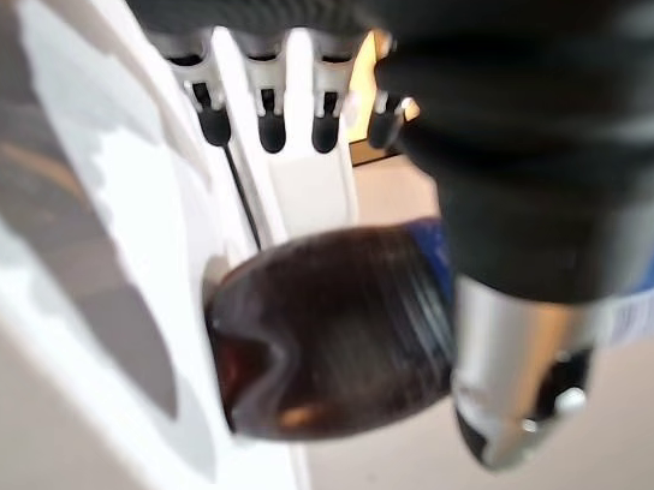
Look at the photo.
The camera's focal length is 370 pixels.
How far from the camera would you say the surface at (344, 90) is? 142 millimeters.
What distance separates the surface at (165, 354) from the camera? 92 millimeters.
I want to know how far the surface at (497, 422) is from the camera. 78 millimeters.
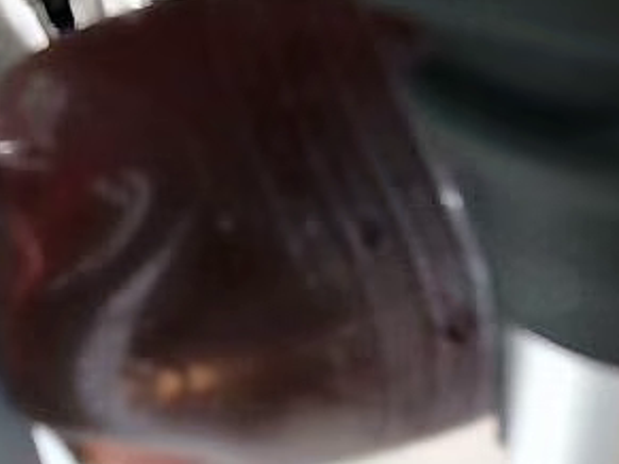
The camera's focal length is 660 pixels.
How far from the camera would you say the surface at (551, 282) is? 62 millimeters.
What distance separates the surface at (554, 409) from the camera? 68 millimeters.
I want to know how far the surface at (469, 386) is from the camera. 106 millimeters.
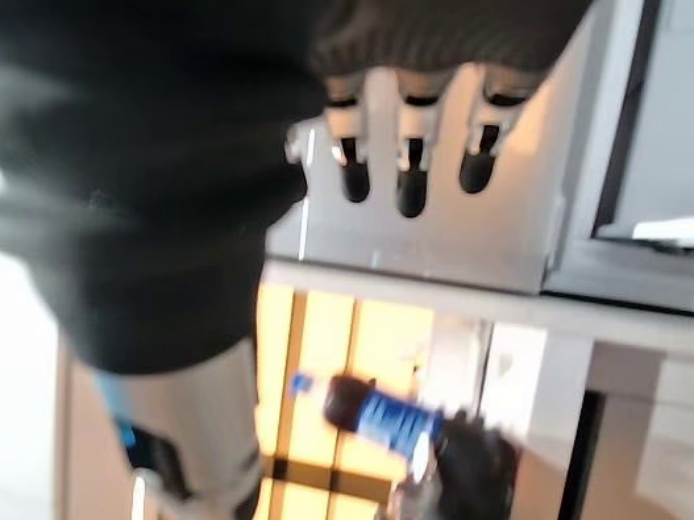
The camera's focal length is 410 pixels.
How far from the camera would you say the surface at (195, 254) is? 67 millimeters.
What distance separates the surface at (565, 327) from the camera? 375 millimeters.
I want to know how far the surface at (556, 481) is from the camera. 368 millimeters.
